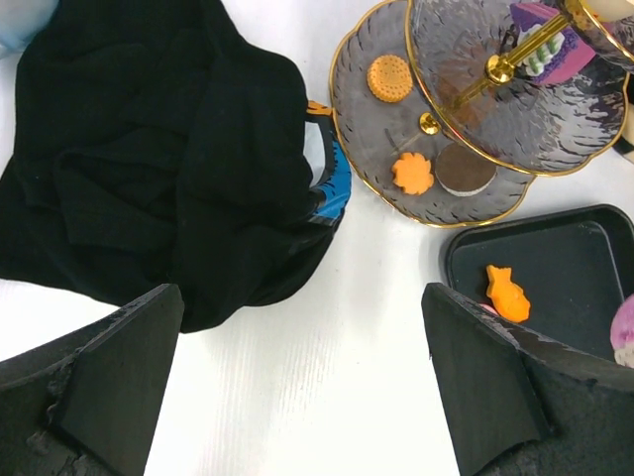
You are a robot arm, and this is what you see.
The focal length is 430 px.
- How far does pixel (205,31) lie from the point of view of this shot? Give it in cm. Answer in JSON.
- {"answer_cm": 37.4}
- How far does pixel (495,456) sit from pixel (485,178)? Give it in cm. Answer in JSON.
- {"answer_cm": 34.8}
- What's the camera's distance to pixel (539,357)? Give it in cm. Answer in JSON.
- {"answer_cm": 8.2}
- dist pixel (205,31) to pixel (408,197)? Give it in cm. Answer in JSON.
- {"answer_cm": 24.0}
